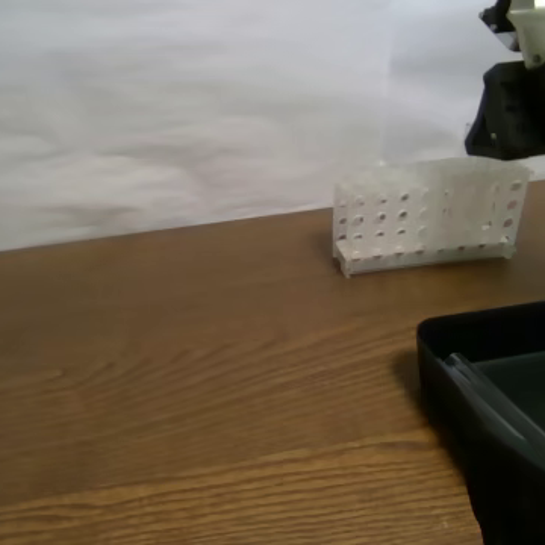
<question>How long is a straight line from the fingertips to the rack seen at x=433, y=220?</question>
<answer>0.439 m</answer>
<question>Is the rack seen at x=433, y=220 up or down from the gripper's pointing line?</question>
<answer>down</answer>
